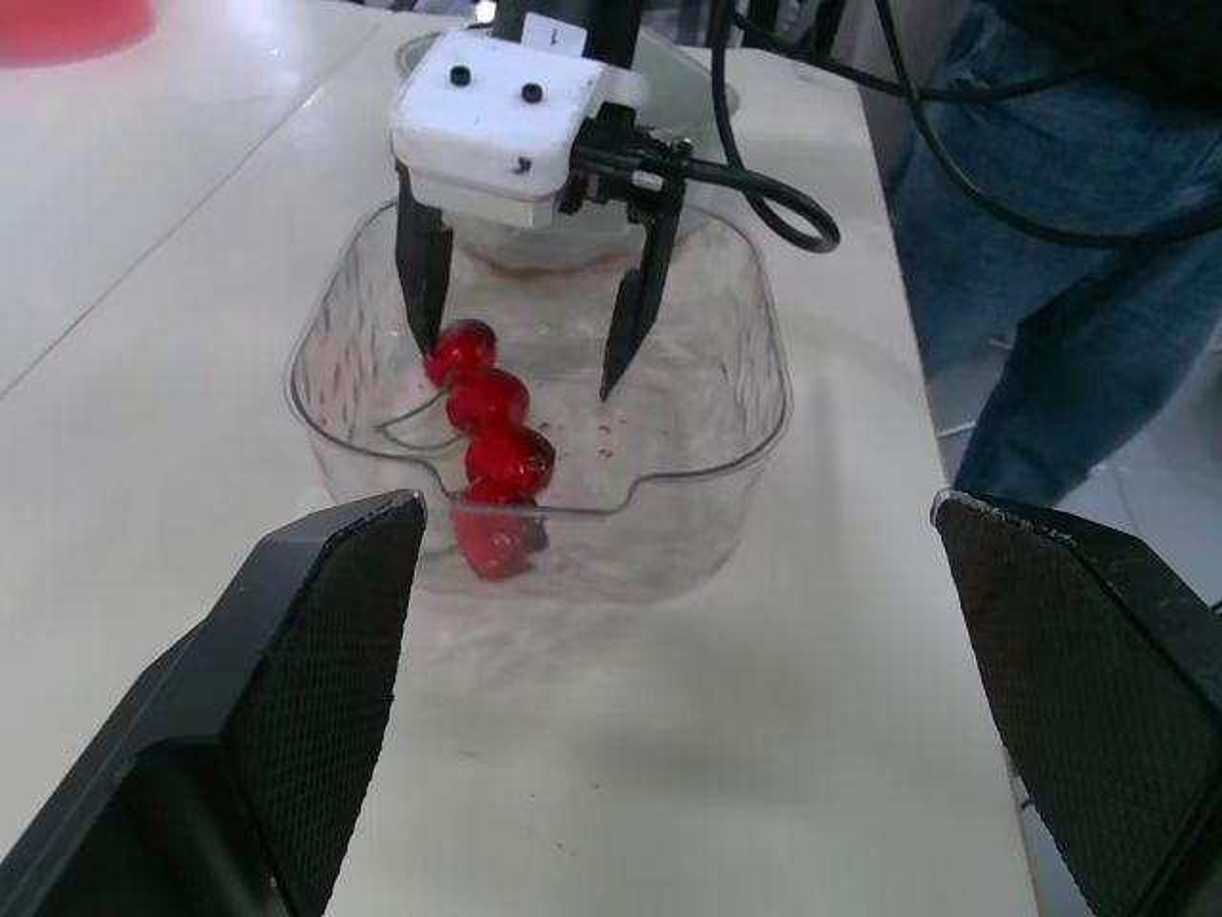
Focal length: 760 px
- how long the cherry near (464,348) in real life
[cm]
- The estimated length of the cherry near (464,348) is 3.1 cm.
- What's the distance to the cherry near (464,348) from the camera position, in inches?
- From where the picture was taken, the cherry near (464,348) is about 12.2 in away.
